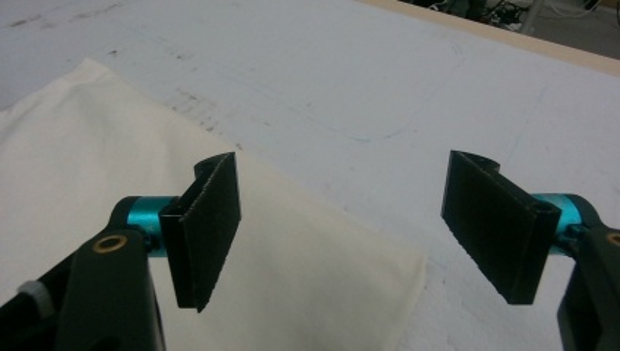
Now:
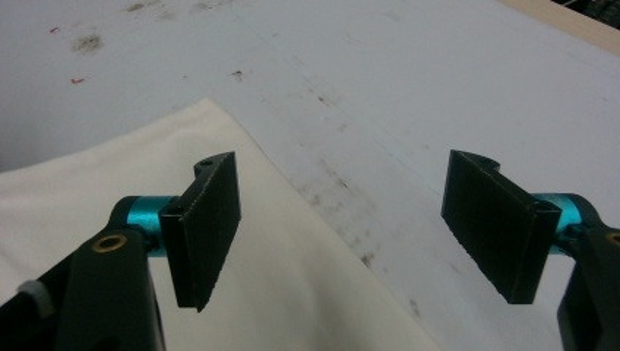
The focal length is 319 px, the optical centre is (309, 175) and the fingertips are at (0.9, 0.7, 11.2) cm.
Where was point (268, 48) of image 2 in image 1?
[138, 35]
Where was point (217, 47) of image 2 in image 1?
[95, 40]
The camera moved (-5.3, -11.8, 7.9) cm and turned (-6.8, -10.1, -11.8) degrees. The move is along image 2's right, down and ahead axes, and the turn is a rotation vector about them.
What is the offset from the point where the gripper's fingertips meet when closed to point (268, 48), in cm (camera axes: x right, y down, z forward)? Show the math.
In image 1: (138, 35)
Lens distortion: small
Without the rotation = (138, 35) rotated by (6.8, 10.1, 11.8) degrees = (231, -28)
Parallax in y = -28 - 48 = -76 px
Pixels from centre = -28 - 175 = -203 px
Depth = (focal length * move down - pixels from centre * move ahead) / parallax = (319 * (-11.8) - (-203) * 7.9) / (-76) = (-3764.2 - (-1603.7)) / (-76) = -2160.5 / (-76) = 28.4 cm
Right of the camera = (x - centre x) * depth / focal length = (268 - 309) * 28.4 / 319 = -3.7 cm
Down from the camera = (y - centre y) * depth / focal length = (48 - 175) * 28.4 / 319 = -11.3 cm
From the fingertips = (right, down, depth) - fingertips = (-3.7, -11.3, 28.4) - (0.9, 0.7, 11.2) = (-4.6, -12.0, 17.2) cm
Between the fingers? no
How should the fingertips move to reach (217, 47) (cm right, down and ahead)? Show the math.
In image 1: (95, 40)
Lens distortion: small
Without the rotation = (95, 40) rotated by (6.8, 10.1, 11.8) degrees = (191, -28)
Parallax in y = -28 - 47 = -75 px
Pixels from centre = -28 - 175 = -203 px
Depth = (focal length * move down - pixels from centre * move ahead) / parallax = (319 * (-11.8) - (-203) * 7.9) / (-75) = (-3764.2 - (-1603.7)) / (-75) = -2160.5 / (-75) = 28.8 cm
Right of the camera = (x - centre x) * depth / focal length = (217 - 309) * 28.8 / 319 = -8.3 cm
Down from the camera = (y - centre y) * depth / focal length = (47 - 175) * 28.8 / 319 = -11.6 cm
From the fingertips = (right, down, depth) - fingertips = (-8.3, -11.6, 28.8) - (0.9, 0.7, 11.2) = (-9.2, -12.3, 17.6) cm
Between the fingers? no
